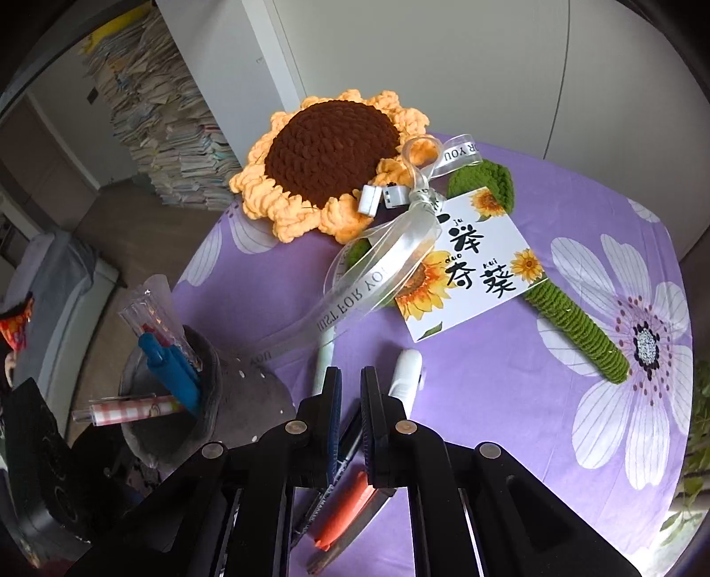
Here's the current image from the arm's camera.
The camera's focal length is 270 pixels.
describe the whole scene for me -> A black two-jaw gripper reaches over a table with a purple floral covering. On it are a handmade flower with a tag and ribbon, a dark holder with pens in it, and a few loose pens and tools. Behind the table are pale panels and a tall stack of papers.
Depth estimate for the white pen at (x=406, y=373), please. Answer in centimetres. Reply in plain English. -> The white pen at (x=406, y=373) has a depth from the camera of 15.6 cm.
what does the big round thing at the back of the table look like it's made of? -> Thick knitted or crocheted yarn
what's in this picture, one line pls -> A robot gripper's view of a purple-covered table with a yarn sunflower, a pen holder and some loose stationery.
From the camera's viewpoint, is pixel (x=400, y=431) closer in than pixel (x=364, y=275)? Answer yes or no. -> Yes
Depth-wise, which is further back, the crocheted sunflower at (x=328, y=155) or the orange cutter at (x=344, y=510)? Reply in plain English. -> Of the crocheted sunflower at (x=328, y=155) and the orange cutter at (x=344, y=510), the more distant from the viewpoint is the crocheted sunflower.
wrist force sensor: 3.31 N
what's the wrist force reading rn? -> 3.31 N
Is the distance from the camera to pixel (x=308, y=349) smaller than the distance from the camera to pixel (x=280, y=280)? Answer yes or no. -> Yes
